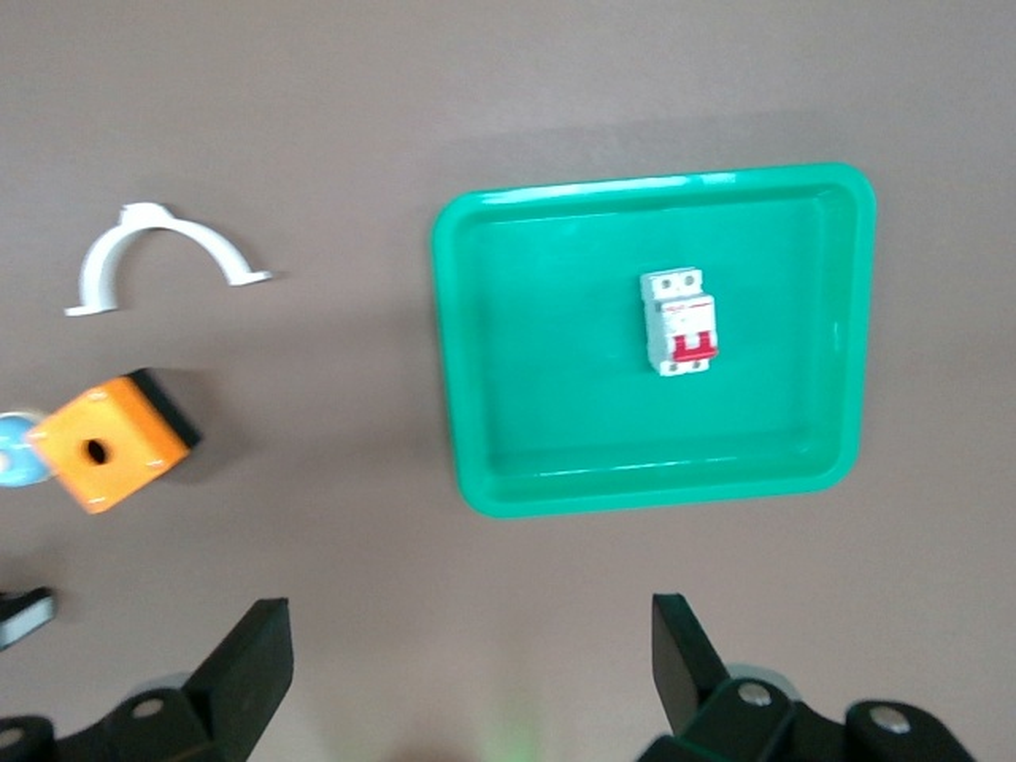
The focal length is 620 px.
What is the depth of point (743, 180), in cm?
44.9
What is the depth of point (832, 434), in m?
0.511
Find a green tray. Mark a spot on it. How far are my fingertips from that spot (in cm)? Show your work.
Where the fingertips would meet: at (471, 607), depth ≈ 16.4 cm
Green tray: at (565, 419), depth ≈ 52.1 cm
Forward = object depth - fingertip depth = 52.1 - 16.4 = 35.7 cm
Right of the fingertips ≈ 5.6 cm
Down from the fingertips ≈ -2.9 cm
Straight-line distance = √(forward² + right² + down²) = √(35.7² + 5.6² + (-2.9)²) = 36.3 cm
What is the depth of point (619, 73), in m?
0.446
